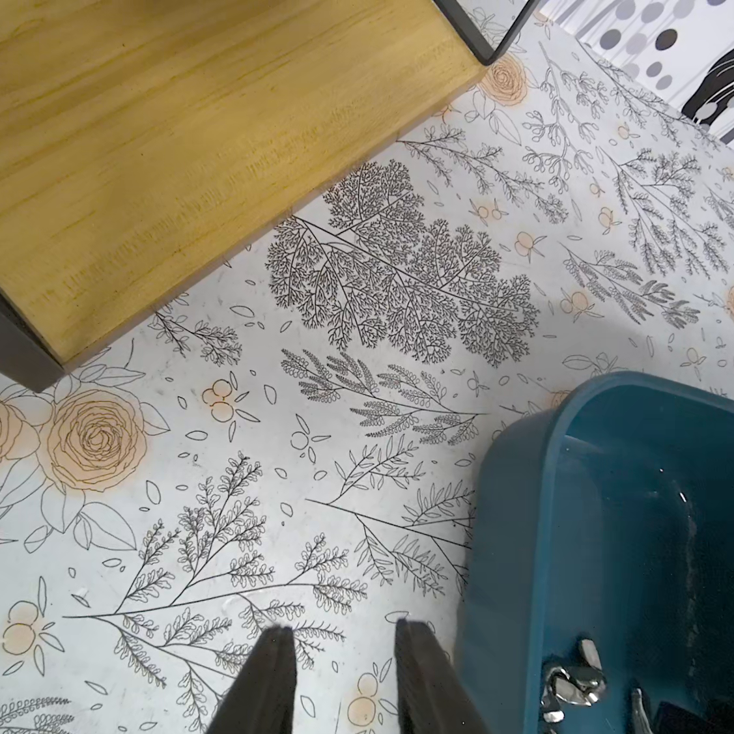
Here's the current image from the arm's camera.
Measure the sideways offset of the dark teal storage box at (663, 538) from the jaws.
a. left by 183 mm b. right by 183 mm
b
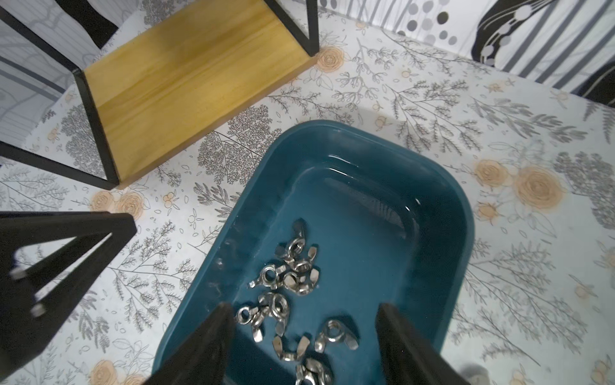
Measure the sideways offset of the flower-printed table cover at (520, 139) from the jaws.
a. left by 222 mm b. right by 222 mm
b
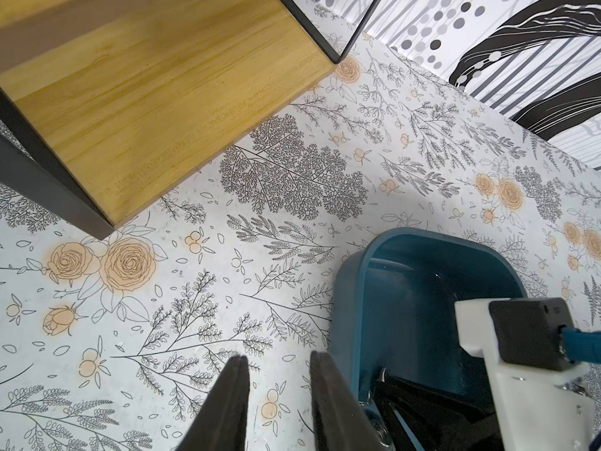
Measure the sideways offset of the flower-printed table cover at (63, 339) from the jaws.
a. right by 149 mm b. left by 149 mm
b
